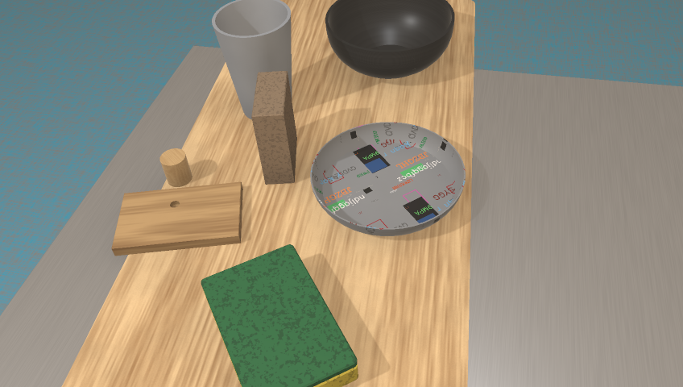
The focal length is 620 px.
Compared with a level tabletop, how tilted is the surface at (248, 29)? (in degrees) 84
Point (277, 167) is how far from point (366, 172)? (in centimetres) 7.8
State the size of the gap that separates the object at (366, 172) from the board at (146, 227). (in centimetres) 6.3
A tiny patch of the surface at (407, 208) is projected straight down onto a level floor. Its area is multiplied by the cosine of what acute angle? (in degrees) 0
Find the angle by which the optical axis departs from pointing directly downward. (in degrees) 44
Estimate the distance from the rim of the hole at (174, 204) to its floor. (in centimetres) 0.4
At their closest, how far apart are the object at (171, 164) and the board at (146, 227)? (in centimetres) 1.1
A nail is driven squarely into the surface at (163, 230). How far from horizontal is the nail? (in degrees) 90
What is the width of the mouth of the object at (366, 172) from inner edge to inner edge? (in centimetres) 12.8
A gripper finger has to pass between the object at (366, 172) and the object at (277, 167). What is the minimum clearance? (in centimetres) 1.8
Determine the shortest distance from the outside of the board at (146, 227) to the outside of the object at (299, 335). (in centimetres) 3.9
